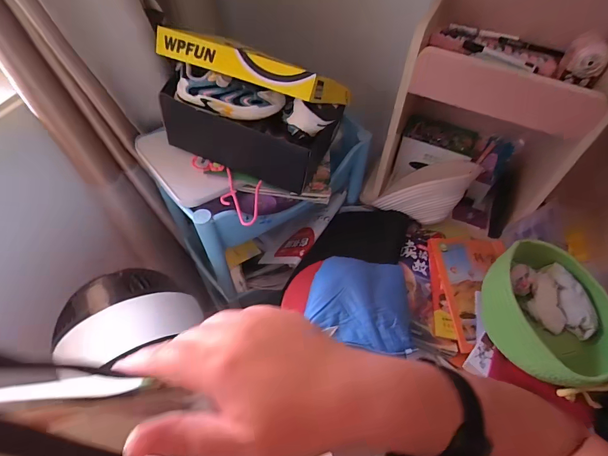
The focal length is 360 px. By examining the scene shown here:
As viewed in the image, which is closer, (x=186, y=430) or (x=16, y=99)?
(x=186, y=430)

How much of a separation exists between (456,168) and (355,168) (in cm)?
22.7

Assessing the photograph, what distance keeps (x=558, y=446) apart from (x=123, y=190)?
83.8cm

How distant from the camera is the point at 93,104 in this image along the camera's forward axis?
2.161 feet

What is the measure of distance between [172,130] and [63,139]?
0.631 ft

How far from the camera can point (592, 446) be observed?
0.831ft

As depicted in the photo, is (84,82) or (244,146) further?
(244,146)

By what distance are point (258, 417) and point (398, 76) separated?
622mm

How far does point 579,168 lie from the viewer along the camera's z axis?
2.648 feet

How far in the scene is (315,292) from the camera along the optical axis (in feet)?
2.11

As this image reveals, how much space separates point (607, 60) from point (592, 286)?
1.233 ft

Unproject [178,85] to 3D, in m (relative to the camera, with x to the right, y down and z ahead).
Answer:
(-0.207, -0.237, 0.626)

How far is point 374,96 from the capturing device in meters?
0.71

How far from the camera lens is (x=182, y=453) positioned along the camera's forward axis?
0.19 metres

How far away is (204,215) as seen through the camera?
25.26 inches

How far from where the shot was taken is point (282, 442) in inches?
7.54

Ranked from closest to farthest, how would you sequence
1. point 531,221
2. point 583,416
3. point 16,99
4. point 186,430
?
1. point 186,430
2. point 583,416
3. point 16,99
4. point 531,221

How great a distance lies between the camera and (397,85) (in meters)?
0.66

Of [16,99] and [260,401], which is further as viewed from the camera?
[16,99]

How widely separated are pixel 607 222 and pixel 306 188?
644 millimetres

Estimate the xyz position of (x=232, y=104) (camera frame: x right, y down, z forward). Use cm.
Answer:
(-11.8, -20.5, 62.0)

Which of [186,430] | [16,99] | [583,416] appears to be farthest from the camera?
[16,99]

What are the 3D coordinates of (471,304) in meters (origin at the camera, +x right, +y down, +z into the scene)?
(0.343, 0.157, 0.705)
